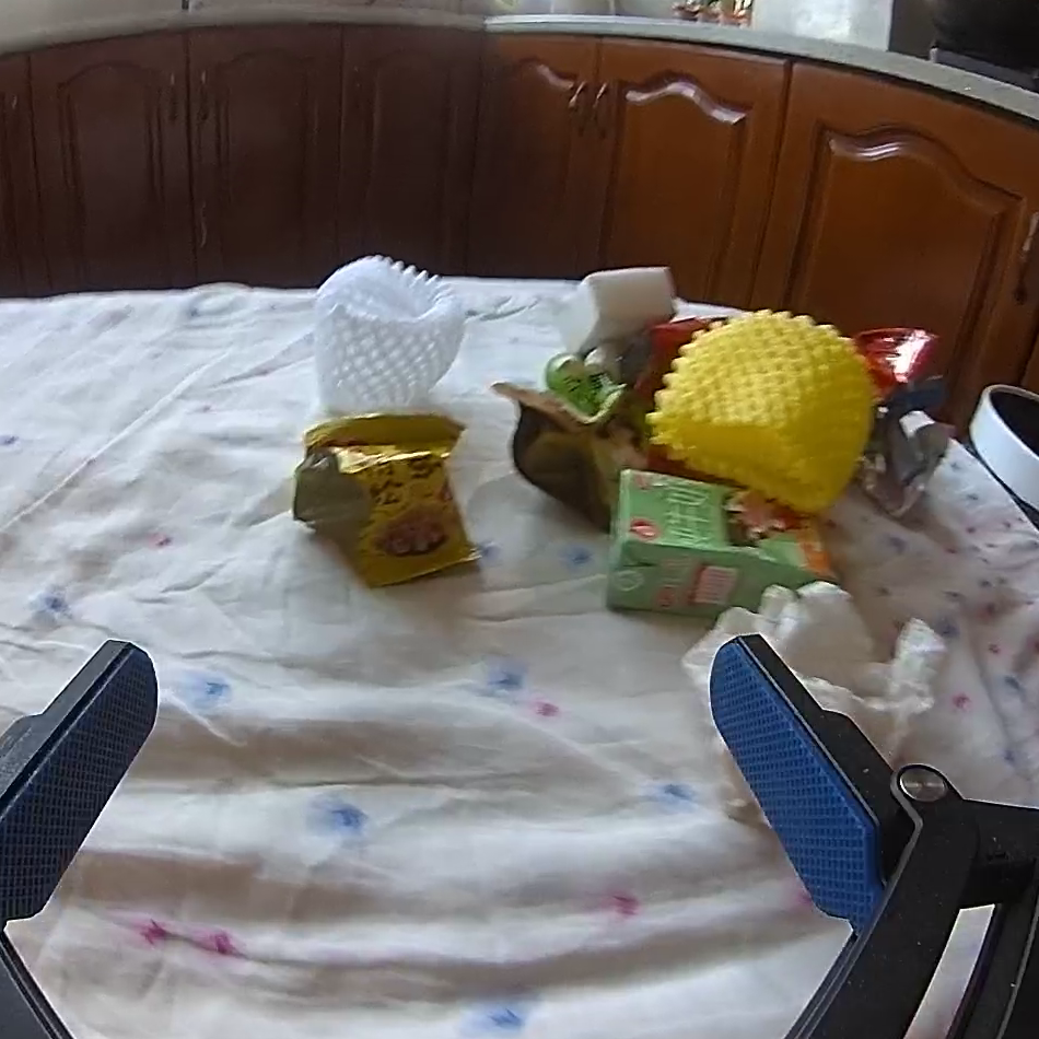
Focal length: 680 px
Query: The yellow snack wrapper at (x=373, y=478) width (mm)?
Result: 61 millimetres.
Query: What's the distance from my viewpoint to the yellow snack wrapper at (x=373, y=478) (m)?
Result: 0.233 metres.
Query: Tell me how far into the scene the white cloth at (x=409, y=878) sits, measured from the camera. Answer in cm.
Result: 14.8 centimetres.
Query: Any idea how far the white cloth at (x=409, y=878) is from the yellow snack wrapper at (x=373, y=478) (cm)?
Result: 13.2 centimetres.
